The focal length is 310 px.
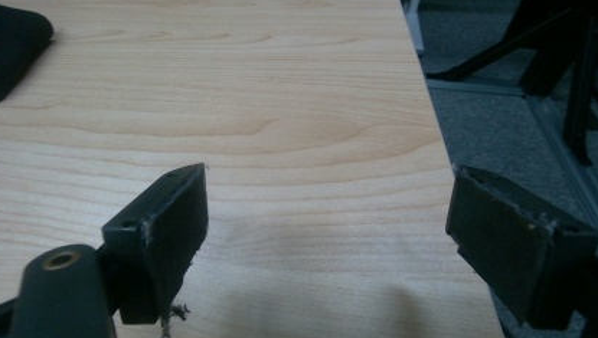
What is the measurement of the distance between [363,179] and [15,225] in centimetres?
15.6

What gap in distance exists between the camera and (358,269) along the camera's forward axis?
122mm

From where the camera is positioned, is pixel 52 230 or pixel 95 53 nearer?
pixel 52 230

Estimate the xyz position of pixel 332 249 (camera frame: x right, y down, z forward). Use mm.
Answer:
(13, 33, 128)

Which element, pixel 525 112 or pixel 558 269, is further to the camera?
pixel 525 112

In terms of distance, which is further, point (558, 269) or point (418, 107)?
point (418, 107)

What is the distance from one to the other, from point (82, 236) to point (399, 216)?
13.6 cm

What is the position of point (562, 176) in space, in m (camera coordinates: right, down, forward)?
(0.838, 0.023, 0.995)

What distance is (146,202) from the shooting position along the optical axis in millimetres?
71

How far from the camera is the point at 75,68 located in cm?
21.2

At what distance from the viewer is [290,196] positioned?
0.474 ft

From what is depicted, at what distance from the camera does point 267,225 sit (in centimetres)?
13.5

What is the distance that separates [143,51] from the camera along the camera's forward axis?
0.743ft

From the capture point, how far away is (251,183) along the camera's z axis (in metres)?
0.149

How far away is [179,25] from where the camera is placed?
253 millimetres

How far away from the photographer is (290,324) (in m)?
0.109

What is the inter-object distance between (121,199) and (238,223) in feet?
0.186

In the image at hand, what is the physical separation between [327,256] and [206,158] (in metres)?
0.079

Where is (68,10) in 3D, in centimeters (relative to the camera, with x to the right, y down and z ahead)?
(-20.2, -13.9, 27.1)

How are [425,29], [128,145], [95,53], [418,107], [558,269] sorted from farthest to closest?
[425,29], [95,53], [418,107], [128,145], [558,269]

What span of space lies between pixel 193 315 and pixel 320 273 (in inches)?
1.90

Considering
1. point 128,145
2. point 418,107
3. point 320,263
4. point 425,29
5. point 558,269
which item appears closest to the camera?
point 558,269

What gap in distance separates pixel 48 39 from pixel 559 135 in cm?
141.1
